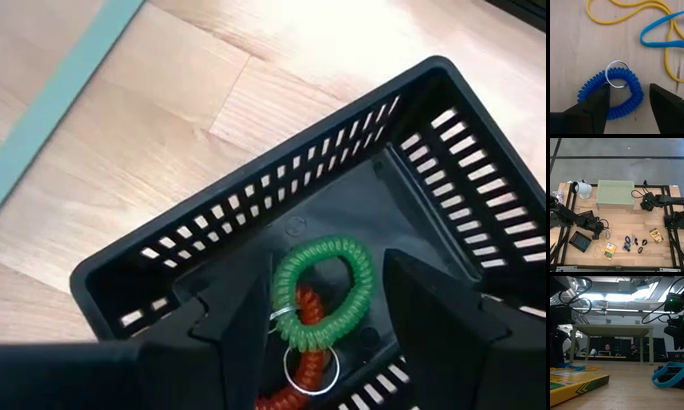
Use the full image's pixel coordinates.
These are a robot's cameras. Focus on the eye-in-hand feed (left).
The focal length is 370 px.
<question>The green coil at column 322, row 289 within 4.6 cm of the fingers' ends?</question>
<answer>Nope</answer>
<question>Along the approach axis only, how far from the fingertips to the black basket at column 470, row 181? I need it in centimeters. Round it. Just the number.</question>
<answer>6</answer>
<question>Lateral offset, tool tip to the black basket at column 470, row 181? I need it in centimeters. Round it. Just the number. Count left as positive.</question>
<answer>-6</answer>
